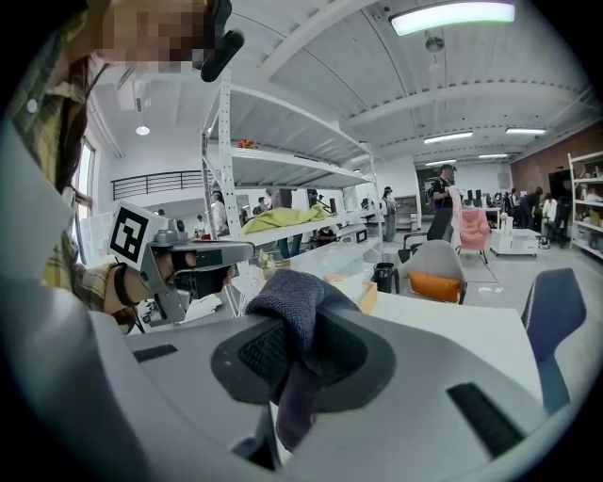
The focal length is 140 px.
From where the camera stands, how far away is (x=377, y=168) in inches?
199.85

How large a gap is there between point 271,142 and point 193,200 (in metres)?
6.210

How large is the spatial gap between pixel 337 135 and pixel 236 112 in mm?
971

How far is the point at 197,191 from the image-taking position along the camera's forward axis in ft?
17.268

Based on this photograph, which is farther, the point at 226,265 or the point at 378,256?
the point at 378,256

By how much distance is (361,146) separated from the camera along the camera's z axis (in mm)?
1589

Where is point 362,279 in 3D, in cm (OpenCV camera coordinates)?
(18.1, 13.7, 43.8)

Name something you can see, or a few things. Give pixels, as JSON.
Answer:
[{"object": "cloth", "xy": [293, 300]}]

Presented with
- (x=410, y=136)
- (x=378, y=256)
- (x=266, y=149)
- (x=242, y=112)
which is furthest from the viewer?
(x=410, y=136)

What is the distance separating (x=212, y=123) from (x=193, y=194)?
6.207m

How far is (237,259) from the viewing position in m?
0.177

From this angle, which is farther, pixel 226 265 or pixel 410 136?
pixel 410 136

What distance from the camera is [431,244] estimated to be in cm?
82.8

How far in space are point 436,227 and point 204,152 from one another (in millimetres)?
2421

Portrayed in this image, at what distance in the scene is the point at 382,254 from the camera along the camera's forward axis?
195.4cm

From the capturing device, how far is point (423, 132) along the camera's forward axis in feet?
8.612

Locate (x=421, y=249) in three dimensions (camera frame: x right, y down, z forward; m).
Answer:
(0.839, 0.093, 0.875)

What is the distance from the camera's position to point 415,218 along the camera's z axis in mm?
4263
